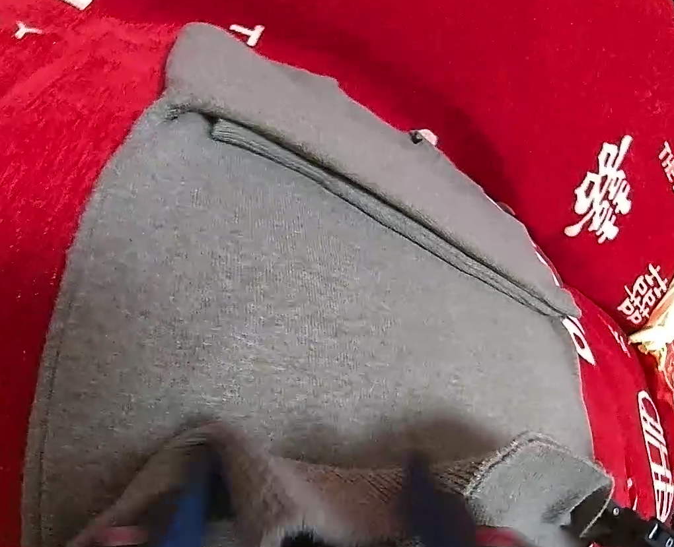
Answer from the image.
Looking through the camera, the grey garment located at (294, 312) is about 17.2 centimeters away.
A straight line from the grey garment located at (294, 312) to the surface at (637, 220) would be 76.8 centimeters long.
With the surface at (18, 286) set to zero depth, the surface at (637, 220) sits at 52.0 centimeters.
